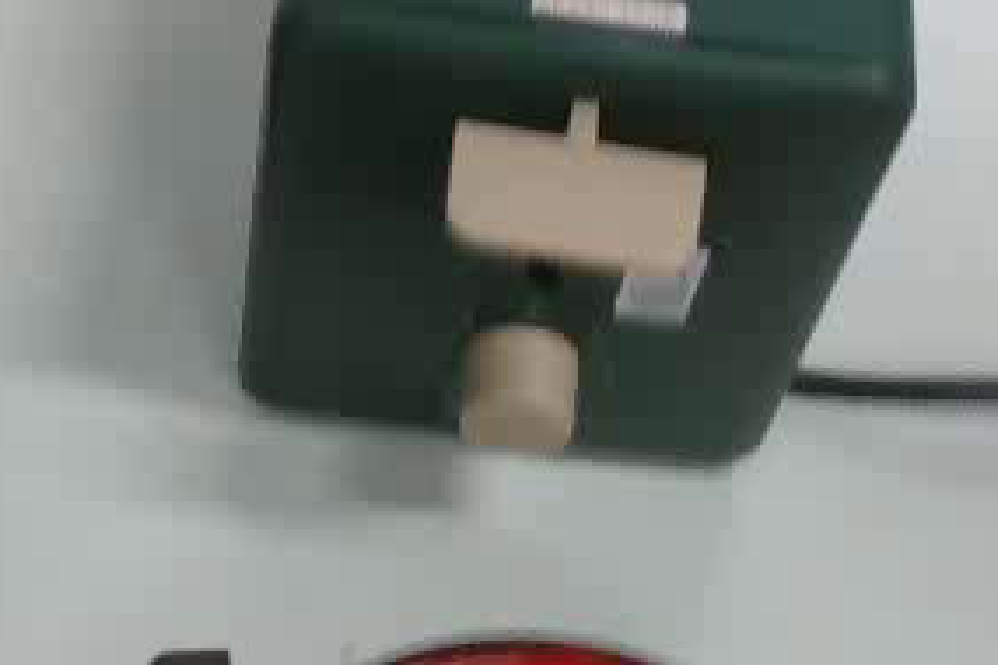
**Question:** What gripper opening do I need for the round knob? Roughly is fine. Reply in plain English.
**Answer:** The span of the round knob from edge to edge is 25 mm.

